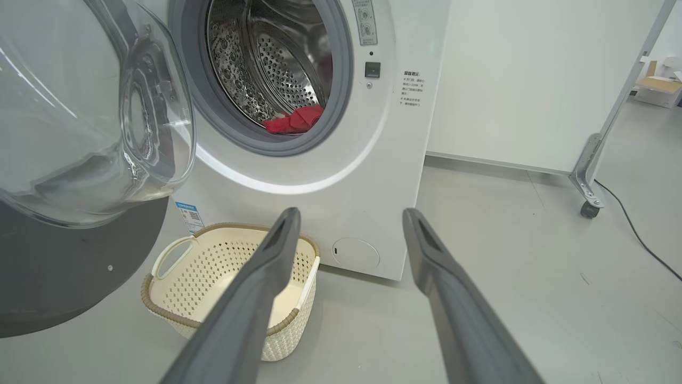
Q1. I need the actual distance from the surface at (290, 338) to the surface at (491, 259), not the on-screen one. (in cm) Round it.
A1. Looks like 53 centimetres.

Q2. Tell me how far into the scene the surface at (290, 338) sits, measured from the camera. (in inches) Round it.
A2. That's 17 inches.

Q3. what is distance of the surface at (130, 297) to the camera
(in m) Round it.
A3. The surface at (130, 297) sits about 0.56 metres away.

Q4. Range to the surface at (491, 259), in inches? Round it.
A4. The camera is 26 inches from the surface at (491, 259).

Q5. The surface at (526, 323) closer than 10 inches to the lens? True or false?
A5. false

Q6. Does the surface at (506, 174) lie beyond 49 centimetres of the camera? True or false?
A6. true

